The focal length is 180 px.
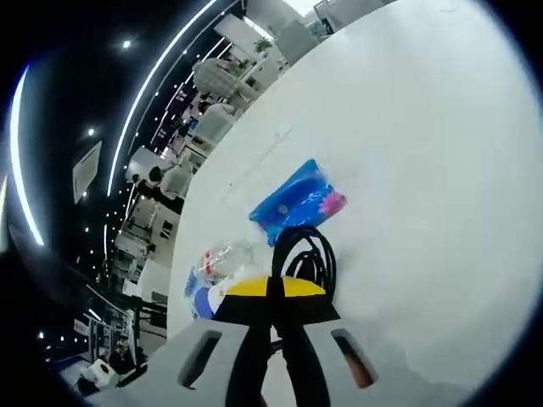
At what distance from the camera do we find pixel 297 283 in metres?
0.101

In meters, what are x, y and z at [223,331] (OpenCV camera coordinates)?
(-0.021, 0.054, 0.057)

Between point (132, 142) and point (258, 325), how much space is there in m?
5.965

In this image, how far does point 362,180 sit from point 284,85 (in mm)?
661

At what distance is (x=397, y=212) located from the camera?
0.519 feet

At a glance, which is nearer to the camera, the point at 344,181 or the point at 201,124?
the point at 344,181

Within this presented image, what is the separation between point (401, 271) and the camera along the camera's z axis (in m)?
0.128

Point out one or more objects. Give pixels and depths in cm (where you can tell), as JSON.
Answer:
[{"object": "glossy blue packet", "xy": [297, 202], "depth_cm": 25.5}, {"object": "black cable", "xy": [307, 254]}]

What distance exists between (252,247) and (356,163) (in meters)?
0.224

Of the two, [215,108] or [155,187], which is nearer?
[215,108]

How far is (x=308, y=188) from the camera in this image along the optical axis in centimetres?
24.5

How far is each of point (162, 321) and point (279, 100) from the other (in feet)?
6.865

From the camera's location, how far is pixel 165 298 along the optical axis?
1.486 metres

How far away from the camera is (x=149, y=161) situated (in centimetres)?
442.2

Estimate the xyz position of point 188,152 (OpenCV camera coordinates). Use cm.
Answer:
(-177.5, -100.0, 331.4)

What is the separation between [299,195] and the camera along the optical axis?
0.251 metres

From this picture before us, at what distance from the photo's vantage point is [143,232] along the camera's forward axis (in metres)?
4.769

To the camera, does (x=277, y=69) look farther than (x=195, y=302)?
Yes
